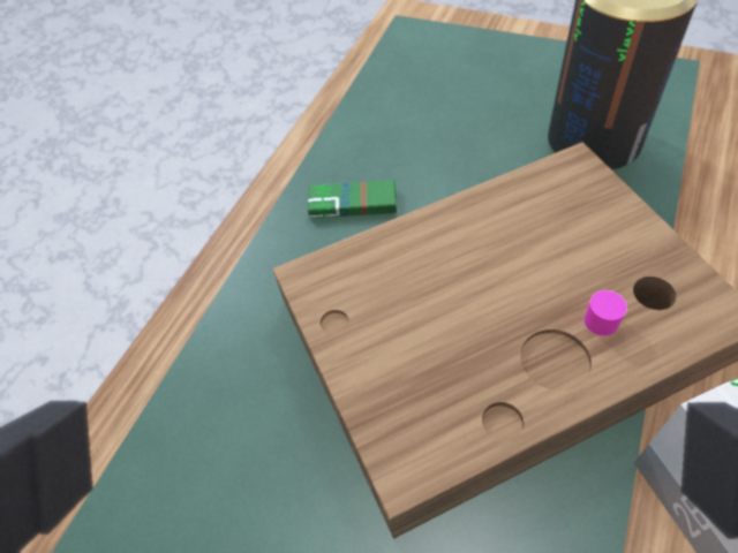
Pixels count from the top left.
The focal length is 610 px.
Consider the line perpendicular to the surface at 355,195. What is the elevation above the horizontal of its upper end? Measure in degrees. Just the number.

90

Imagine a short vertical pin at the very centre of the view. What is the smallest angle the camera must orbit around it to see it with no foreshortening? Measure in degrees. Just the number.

54

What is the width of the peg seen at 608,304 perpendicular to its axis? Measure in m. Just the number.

0.02

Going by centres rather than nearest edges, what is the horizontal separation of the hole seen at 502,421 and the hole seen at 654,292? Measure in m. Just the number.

0.11

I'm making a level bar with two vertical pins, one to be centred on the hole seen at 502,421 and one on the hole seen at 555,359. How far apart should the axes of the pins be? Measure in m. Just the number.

0.04

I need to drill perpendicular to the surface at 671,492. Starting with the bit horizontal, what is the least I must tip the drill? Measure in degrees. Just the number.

0

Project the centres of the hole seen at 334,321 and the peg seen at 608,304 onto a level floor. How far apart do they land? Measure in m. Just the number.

0.14

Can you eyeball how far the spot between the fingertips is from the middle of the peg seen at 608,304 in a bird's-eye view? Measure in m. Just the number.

0.16

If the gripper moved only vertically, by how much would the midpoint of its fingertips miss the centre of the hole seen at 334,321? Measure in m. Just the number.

0.14

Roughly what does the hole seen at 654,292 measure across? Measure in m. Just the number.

0.02

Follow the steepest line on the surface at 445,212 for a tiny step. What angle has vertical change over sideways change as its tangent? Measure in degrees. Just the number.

0

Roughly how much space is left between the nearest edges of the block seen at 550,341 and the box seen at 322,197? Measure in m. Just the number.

0.03

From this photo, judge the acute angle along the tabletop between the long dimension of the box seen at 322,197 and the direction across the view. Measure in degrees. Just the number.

1

